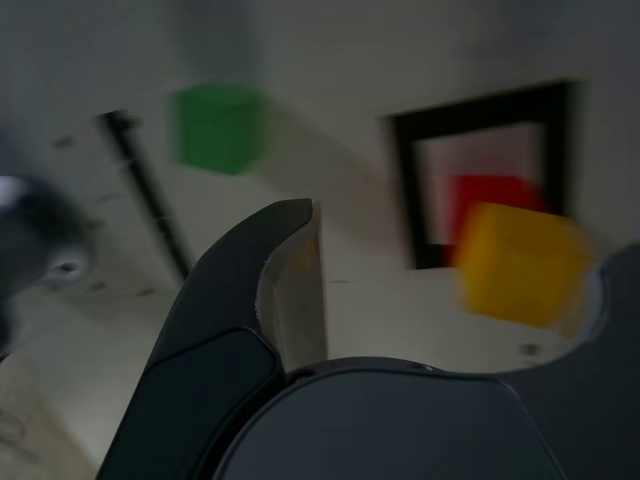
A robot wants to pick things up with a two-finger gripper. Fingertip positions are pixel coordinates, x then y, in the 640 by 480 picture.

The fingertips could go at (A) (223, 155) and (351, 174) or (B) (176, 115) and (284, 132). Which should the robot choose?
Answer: B

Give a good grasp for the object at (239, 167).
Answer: [[168, 120], [293, 141]]

